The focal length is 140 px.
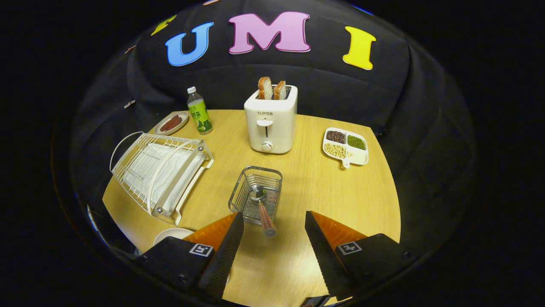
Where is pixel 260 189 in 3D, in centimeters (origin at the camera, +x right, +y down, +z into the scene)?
(-3.2, 7.4, 29.2)

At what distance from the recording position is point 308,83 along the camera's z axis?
1.717 feet

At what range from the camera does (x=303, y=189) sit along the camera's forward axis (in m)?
0.307

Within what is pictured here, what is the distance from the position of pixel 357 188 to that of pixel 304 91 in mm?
518

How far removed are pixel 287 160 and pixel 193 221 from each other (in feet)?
0.988

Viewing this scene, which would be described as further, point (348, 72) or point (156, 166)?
point (348, 72)

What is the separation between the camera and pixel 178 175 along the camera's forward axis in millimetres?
255

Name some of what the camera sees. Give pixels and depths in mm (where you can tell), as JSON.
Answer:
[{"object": "plate", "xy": [170, 233]}, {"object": "wire basket", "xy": [271, 209]}, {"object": "white dish rack", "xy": [162, 170], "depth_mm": 330}, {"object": "toaster", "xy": [271, 121], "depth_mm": 302}]

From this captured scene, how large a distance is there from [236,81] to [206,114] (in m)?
0.267

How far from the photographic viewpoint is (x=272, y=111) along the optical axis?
28.9 cm

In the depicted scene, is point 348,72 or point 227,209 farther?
point 348,72

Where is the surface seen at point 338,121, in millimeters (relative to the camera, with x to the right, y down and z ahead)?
(260, -179, 517)

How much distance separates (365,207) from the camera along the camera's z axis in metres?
0.263

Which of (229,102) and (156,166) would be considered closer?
(156,166)

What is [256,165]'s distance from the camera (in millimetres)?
363

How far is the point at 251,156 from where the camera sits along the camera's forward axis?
38.8cm

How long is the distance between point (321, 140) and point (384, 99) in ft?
1.716

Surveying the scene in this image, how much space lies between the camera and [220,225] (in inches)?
4.16
